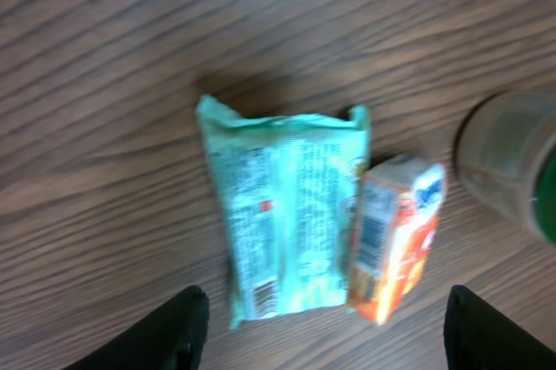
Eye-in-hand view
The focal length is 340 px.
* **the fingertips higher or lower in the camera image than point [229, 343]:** higher
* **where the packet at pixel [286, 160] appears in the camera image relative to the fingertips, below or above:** above
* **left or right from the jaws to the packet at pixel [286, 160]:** left
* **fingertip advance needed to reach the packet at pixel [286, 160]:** 6.6 centimeters
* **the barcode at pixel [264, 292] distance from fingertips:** 8.9 centimeters
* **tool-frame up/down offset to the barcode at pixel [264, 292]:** 5.6 centimeters down
